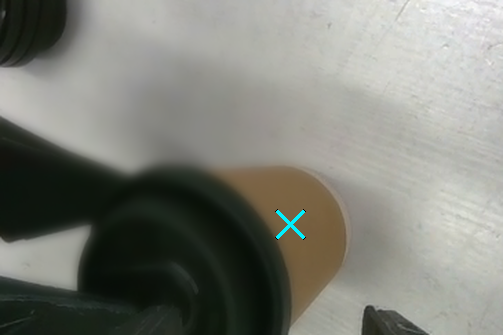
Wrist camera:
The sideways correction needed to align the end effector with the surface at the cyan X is 0.9 centimetres to the right.
